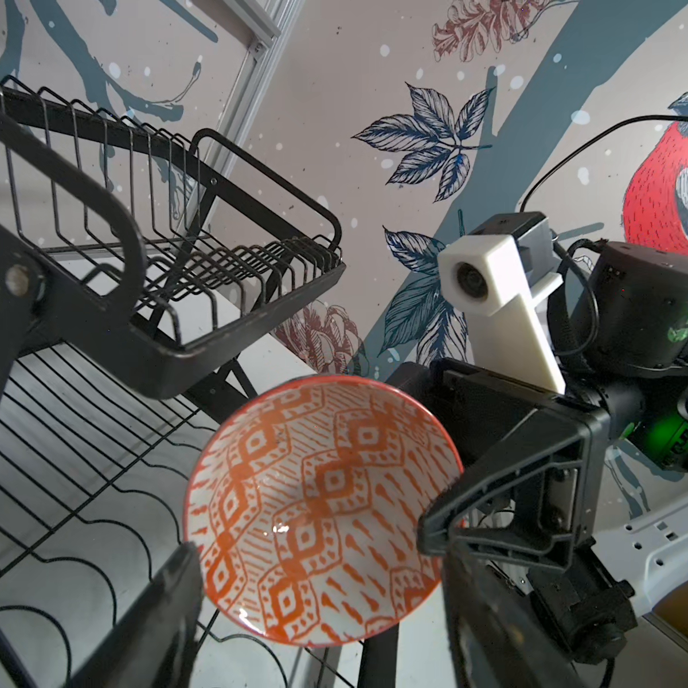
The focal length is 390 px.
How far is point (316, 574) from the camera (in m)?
0.177
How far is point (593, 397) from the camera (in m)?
0.224
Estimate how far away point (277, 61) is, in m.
0.694
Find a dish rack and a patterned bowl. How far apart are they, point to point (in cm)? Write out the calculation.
Dish rack: at (32, 552), depth ≈ 25.4 cm
Patterned bowl: at (323, 469), depth ≈ 17.8 cm
Gap in the image plane ≈ 20.5 cm
Depth gap = 25.4 − 17.8 = 7.6 cm
Distance = √(gap in the image plane² + depth gap²) = √(20.5² + 7.6²) = 21.9 cm
